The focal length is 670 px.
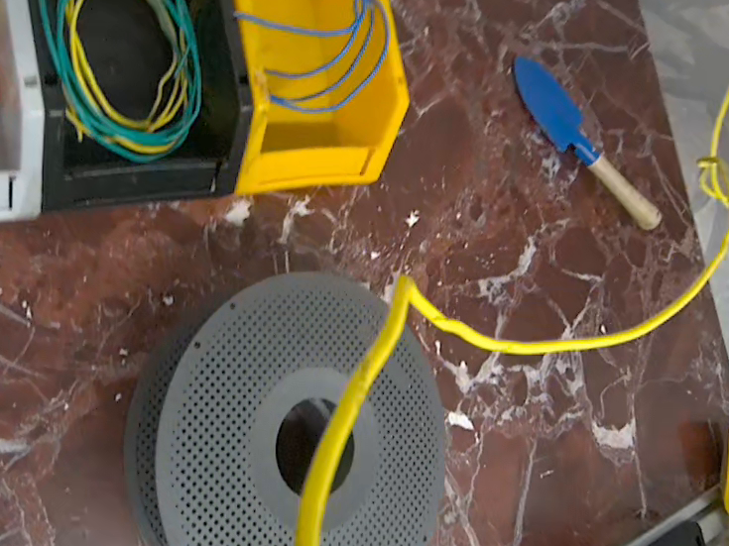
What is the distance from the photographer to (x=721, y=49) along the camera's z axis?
811 mm

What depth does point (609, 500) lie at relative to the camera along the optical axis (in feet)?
2.129

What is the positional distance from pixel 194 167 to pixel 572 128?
0.420m

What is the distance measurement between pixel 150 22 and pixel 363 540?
347mm

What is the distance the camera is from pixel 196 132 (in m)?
0.433

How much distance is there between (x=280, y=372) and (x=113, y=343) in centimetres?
10.8

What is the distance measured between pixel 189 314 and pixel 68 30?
7.04 inches

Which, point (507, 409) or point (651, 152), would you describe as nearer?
point (507, 409)

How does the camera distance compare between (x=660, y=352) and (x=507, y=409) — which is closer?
(x=507, y=409)

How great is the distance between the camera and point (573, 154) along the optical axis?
0.690 meters

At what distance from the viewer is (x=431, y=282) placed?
0.562m

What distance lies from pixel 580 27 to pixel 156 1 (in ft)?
1.569

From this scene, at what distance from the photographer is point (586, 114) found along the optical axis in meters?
0.709

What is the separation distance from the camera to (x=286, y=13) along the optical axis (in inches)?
20.00

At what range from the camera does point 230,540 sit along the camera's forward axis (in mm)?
368

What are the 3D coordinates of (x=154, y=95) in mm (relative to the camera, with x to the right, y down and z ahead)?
(-145, -114, 438)

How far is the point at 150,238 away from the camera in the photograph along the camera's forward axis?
429 mm

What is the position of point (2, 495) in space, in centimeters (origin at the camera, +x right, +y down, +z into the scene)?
(-20.4, 11.6, 36.4)

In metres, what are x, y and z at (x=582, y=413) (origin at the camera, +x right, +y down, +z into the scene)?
(0.197, 0.119, 0.645)

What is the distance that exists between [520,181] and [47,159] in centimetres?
43.3
